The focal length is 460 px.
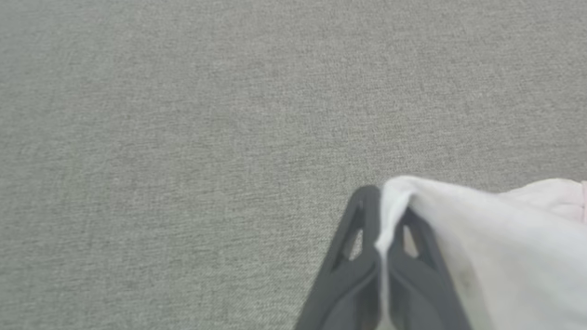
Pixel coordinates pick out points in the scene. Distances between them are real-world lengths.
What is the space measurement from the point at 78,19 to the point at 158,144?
0.510ft

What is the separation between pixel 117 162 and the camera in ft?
0.83

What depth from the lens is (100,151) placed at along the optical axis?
260mm

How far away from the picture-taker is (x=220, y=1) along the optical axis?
0.34 meters

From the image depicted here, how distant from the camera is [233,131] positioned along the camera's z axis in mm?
253

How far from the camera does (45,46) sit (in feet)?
1.10

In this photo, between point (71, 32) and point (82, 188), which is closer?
point (82, 188)

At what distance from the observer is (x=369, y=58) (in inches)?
10.81

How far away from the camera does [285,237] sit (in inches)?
8.22

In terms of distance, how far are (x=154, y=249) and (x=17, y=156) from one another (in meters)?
0.10

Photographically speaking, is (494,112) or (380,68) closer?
(494,112)

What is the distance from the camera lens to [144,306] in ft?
0.66

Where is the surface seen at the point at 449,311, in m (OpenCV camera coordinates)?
(0.023, 0.022, 0.066)

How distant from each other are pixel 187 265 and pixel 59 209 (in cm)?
7.4

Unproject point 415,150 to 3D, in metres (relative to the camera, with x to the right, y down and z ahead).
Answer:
(0.061, -0.008, 0.224)

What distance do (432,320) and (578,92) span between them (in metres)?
0.22

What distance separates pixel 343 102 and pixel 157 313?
0.14 metres

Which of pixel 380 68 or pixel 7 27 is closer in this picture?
pixel 380 68

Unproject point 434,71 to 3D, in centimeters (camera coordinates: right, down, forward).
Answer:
(8.2, -5.6, 25.8)

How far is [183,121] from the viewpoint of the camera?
26.4cm

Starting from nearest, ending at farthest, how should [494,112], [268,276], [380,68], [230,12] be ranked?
[268,276] → [494,112] → [380,68] → [230,12]

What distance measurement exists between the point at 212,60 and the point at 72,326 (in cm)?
16.1

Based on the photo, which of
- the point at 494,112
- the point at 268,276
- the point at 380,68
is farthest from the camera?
the point at 380,68
